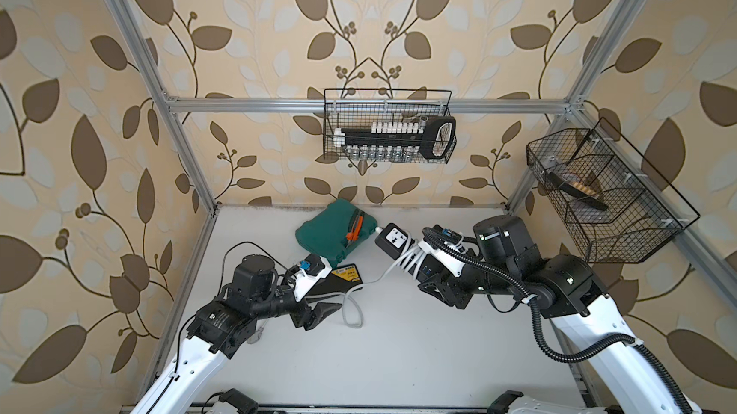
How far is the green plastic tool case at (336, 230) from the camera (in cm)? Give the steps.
Edges: (308, 249), (363, 210)
Real size ≈ 23.1 cm
Apparent size = √((363 − 308)² + (249 − 210)²) = 67 px
Focal length ≈ 320 px
Depth = focal length × real size / apparent size = 320 × 23.1 / 67 = 110.3 cm
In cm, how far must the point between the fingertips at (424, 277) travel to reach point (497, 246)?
20.6
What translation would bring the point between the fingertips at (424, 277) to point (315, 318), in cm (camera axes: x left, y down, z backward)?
22.2, 7.2, 5.1
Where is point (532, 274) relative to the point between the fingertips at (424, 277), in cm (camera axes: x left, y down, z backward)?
-8.8, -3.3, 22.7
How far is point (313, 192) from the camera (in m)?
1.223
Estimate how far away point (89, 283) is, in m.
0.675
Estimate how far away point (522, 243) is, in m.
0.459
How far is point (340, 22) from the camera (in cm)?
79.1
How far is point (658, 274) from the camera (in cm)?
71.1
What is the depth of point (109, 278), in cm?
74.5
